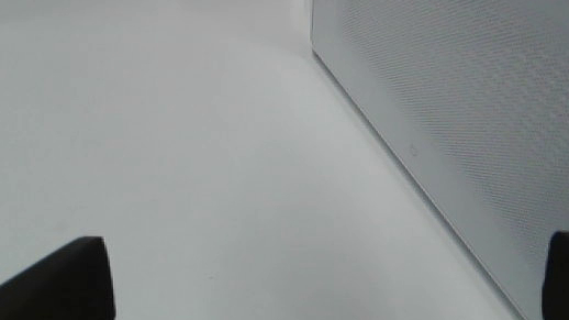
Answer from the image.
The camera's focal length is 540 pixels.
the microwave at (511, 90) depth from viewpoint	308 millimeters.
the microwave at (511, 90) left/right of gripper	Right.
